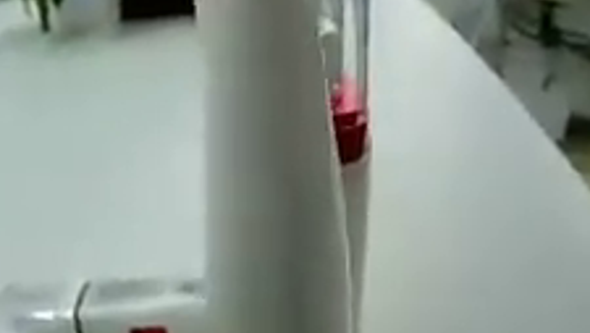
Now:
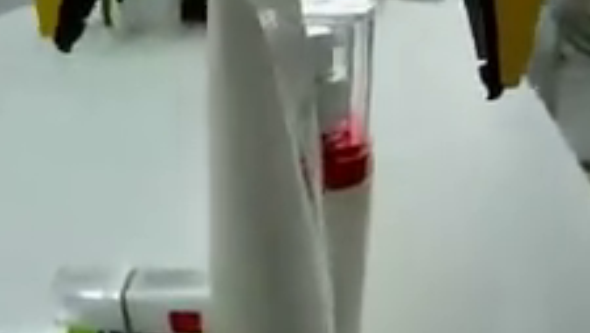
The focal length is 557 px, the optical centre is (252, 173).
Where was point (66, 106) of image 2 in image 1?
[10, 112]
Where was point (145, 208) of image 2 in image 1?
[95, 214]
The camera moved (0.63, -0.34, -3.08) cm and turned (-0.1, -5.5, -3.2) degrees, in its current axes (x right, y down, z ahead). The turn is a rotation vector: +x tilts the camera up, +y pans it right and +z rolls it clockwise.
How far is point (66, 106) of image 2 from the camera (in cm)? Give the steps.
Match in image 1: (10, 112)
Lens distortion: too large to triangulate
Depth by eye ≈ 59.1 cm
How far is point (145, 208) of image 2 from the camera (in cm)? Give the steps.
Match in image 1: (95, 214)
Lens distortion: small
Without the rotation = (95, 214) rotated by (0.1, 5.5, 3.2) degrees = (149, 205)
Shift in x = 149 - 145 = 4 px, too small to triangulate
Depth by eye ≈ 38.4 cm
